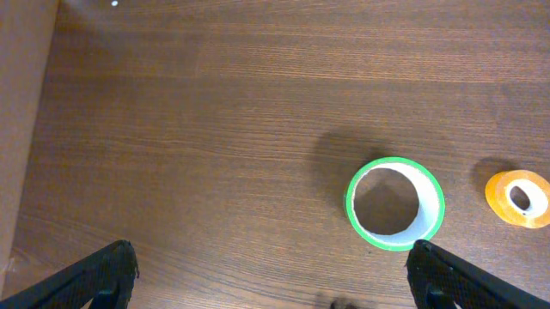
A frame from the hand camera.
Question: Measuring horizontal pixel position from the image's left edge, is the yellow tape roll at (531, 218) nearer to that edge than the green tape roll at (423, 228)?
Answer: no

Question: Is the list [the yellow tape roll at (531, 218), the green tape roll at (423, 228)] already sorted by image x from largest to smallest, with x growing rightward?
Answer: yes

